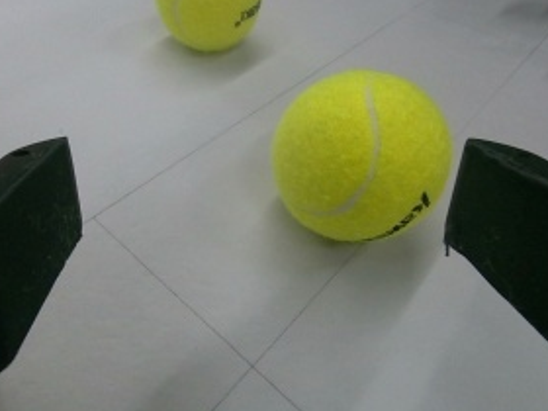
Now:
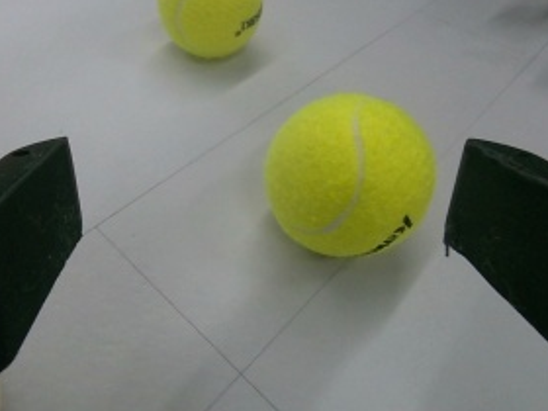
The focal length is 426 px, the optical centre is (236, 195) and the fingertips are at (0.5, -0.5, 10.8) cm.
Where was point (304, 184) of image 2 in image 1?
[316, 161]
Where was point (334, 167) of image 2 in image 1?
[348, 141]
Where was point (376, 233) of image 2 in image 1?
[393, 212]
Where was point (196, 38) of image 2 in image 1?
[195, 29]
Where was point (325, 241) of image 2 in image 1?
[339, 223]
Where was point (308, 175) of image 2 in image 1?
[320, 151]
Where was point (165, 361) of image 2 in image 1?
[170, 354]
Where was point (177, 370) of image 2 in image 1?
[183, 364]
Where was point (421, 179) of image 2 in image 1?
[439, 153]
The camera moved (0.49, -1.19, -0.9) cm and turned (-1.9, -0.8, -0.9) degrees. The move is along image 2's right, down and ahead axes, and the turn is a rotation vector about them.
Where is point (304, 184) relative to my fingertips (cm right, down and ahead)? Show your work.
Same point in image 1: (316, 161)
Lens distortion: small
Corrected for the turn = (316, 161) rotated by (1.9, 0.8, 0.9) degrees = (323, 148)
Shift in y = 148 - 184 = -36 px
Pixels from centre = 148 - 195 = -47 px
Depth = (focal length * move down - pixels from centre * move ahead) / shift = (426 * (-1.19) - (-47) * (-0.9)) / (-36) = (-506.94 - 42.3) / (-36) = -549.24 / (-36) = 15.3 cm
Right of the camera = (x - centre x) * depth / focal length = (304 - 236) * 15.3 / 426 = 2.4 cm
Down from the camera = (y - centre y) * depth / focal length = (184 - 195) * 15.3 / 426 = -0.4 cm
From the fingertips = (right, down, depth) - fingertips = (2.4, -0.4, 15.3) - (0.5, -0.5, 10.8) = (1.9, 0.1, 4.5) cm
Between the fingers? no
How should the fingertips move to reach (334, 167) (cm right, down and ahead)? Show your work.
Same point in image 1: (348, 141)
Lens distortion: small
Corrected for the turn = (348, 141) rotated by (1.9, 0.8, 0.9) degrees = (356, 128)
Shift in y = 128 - 167 = -39 px
Pixels from centre = 128 - 195 = -67 px
Depth = (focal length * move down - pixels from centre * move ahead) / shift = (426 * (-1.19) - (-67) * (-0.9)) / (-39) = (-506.94 - 60.3) / (-39) = -567.24 / (-39) = 14.5 cm
Right of the camera = (x - centre x) * depth / focal length = (334 - 236) * 14.5 / 426 = 3.3 cm
Down from the camera = (y - centre y) * depth / focal length = (167 - 195) * 14.5 / 426 = -1.0 cm
From the fingertips = (right, down, depth) - fingertips = (3.3, -1.0, 14.5) - (0.5, -0.5, 10.8) = (2.8, -0.5, 3.7) cm
Between the fingers? no
